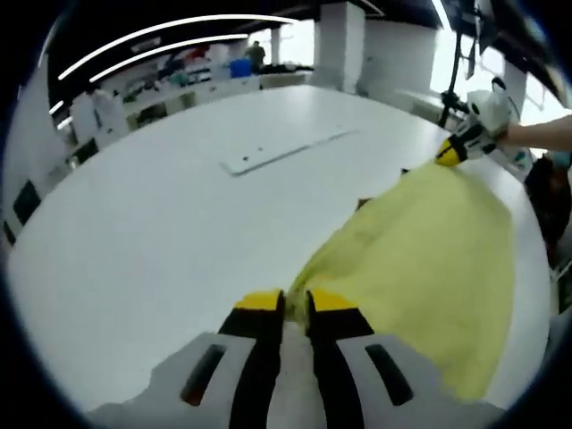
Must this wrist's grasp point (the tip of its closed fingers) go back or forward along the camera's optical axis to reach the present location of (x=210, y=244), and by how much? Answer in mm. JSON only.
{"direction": "forward", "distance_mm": 31}

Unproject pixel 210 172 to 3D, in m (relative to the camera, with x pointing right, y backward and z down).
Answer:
(-0.114, -0.241, -0.052)

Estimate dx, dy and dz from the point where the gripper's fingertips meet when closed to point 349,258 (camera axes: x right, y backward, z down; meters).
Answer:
(0.046, -0.013, -0.013)

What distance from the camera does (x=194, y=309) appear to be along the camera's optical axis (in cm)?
11.1

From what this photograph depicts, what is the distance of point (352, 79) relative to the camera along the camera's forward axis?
317.8 cm

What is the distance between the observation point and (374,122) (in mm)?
419

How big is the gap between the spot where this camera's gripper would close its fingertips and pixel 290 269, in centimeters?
1.7

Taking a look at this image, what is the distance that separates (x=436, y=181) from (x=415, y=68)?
4.524 meters

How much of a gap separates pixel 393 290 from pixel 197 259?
15.8cm

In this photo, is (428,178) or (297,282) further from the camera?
(428,178)

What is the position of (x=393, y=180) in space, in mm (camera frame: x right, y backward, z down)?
(135, -228, -39)

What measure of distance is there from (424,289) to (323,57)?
4.531 meters

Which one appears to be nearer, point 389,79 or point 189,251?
point 189,251

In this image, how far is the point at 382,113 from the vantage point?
0.510 m

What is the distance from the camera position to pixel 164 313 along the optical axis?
105 millimetres

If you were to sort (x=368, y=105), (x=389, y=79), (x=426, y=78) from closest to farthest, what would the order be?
(x=368, y=105), (x=426, y=78), (x=389, y=79)

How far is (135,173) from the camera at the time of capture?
0.834ft

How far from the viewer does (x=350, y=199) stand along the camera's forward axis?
0.199 meters

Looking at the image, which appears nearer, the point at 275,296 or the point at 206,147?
the point at 275,296

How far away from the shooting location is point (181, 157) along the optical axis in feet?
0.917

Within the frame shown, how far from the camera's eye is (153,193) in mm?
210

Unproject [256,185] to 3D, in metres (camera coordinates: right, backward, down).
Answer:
(-0.043, -0.217, -0.028)

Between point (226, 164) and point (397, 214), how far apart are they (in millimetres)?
228

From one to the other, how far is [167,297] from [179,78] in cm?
582.0

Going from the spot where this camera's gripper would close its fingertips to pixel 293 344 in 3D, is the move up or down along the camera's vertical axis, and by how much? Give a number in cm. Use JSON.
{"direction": "down", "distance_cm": 3.5}

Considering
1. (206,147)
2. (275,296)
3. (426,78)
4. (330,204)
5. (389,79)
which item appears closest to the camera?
(275,296)

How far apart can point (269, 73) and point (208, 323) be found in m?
2.675
